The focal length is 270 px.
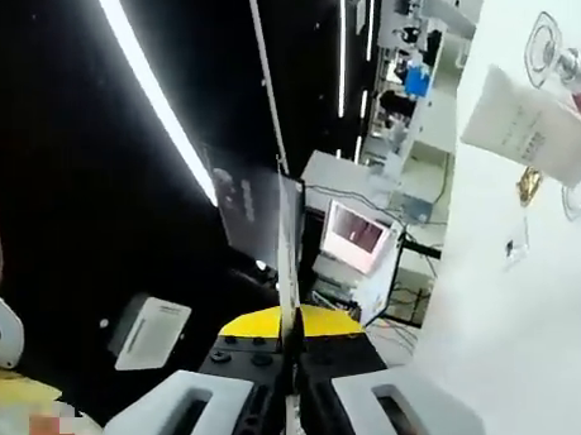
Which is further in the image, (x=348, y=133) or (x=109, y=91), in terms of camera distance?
(x=348, y=133)

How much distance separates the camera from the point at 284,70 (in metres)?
3.29

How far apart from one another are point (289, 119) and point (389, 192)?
6.089 feet

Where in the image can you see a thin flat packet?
(293, 264)

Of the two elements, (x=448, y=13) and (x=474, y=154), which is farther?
(x=448, y=13)

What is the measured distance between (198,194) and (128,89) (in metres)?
1.42

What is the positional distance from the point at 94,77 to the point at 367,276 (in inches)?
85.48

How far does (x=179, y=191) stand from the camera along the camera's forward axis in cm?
260.9

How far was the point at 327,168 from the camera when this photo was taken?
15.201ft

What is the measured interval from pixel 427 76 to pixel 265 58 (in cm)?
185.9

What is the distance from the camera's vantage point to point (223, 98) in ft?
8.68

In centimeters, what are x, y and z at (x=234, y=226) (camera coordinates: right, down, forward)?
(-23.4, 4.2, 111.7)

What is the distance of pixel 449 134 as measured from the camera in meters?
2.44

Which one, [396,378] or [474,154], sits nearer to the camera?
[396,378]

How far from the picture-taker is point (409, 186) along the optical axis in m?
3.41

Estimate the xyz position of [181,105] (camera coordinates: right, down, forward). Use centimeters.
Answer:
(-104.8, -105.1, 225.5)

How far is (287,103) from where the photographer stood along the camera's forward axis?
12.142 feet

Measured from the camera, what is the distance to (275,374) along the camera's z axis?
2.56 inches

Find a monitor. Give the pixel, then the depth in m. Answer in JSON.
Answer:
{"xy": [360, 239], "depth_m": 0.897}
